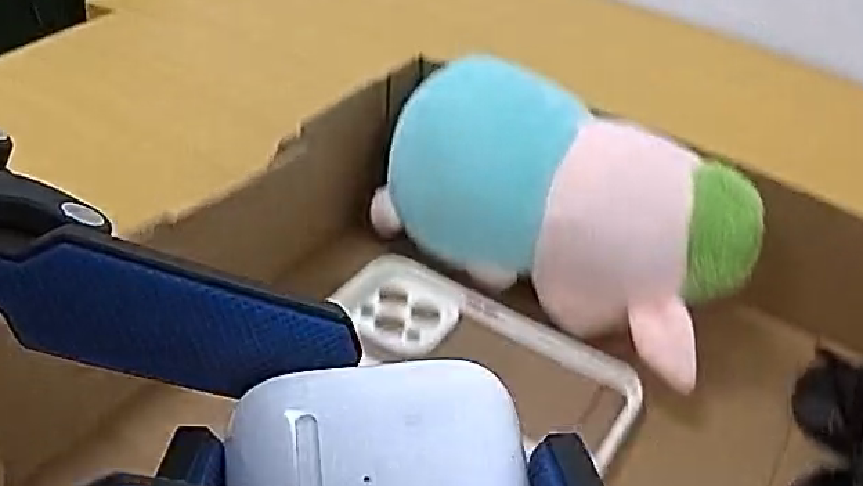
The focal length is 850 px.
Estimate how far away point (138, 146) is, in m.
0.553
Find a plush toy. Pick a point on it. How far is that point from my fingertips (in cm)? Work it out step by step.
Where the fingertips would meet: pixel (378, 461), depth: about 12.9 cm
Plush toy: pixel (502, 180), depth: about 38.3 cm
Ahead = object depth - fingertip depth = 38.3 - 12.9 = 25.4 cm
Right of the fingertips: about 5.9 cm
Down from the fingertips: about -5.8 cm
Distance = sqrt(ahead^2 + right^2 + down^2) = sqrt(25.4^2 + 5.9^2 + (-5.8)^2) = 26.7 cm
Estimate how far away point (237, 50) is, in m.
0.688
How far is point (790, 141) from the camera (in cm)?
62.9
